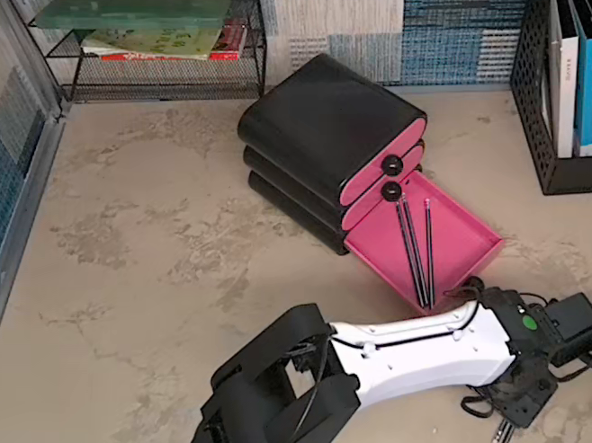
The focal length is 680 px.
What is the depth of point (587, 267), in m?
1.01
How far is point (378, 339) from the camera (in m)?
0.56
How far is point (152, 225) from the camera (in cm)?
106.3
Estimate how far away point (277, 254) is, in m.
1.02
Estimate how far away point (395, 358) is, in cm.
54.8
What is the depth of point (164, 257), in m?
1.02
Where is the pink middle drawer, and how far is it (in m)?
(369, 199), 0.948 m
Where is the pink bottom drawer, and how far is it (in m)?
(462, 240), 1.019 m
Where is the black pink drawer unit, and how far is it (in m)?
(350, 174), 0.885 m
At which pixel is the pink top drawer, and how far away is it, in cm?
(391, 153), 92.4 cm
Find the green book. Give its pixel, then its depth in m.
(81, 12), 1.000 m
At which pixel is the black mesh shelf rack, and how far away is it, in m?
(197, 34), 1.043 m
